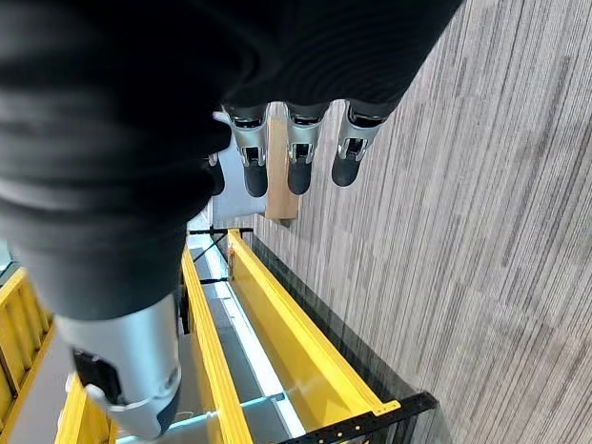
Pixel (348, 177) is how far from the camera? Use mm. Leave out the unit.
174
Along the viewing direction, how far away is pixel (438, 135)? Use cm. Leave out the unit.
67.5
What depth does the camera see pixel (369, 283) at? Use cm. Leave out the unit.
89.2
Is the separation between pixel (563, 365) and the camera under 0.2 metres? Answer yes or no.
No
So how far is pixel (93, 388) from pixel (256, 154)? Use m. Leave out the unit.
0.126
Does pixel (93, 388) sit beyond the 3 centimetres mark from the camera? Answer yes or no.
Yes
